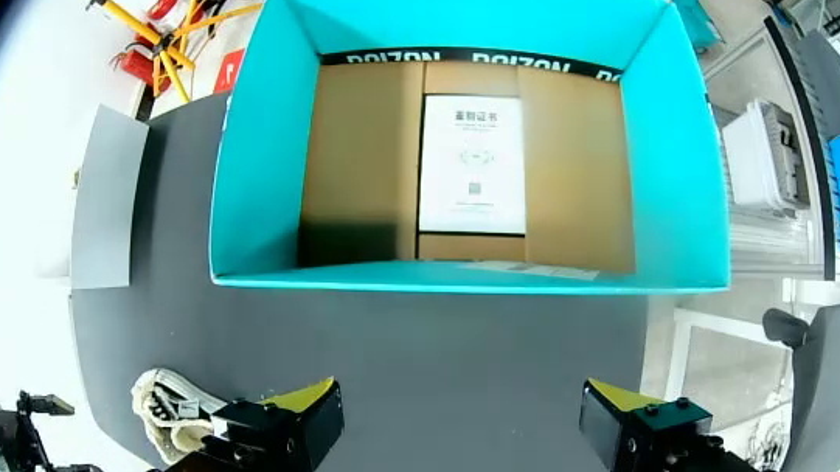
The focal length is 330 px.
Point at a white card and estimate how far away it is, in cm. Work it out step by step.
Position in the image: (471, 160)
Edges: (421, 164), (523, 166)
Apparent size = √((523 - 421)² + (166 - 164)²) = 102 px
Actual size ≈ 11.3 cm
Depth = focal length × actual size / apparent size = 330 × 11.3 / 102 = 36.6 cm
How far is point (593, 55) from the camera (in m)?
0.30
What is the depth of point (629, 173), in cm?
34.7
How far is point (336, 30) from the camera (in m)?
0.27
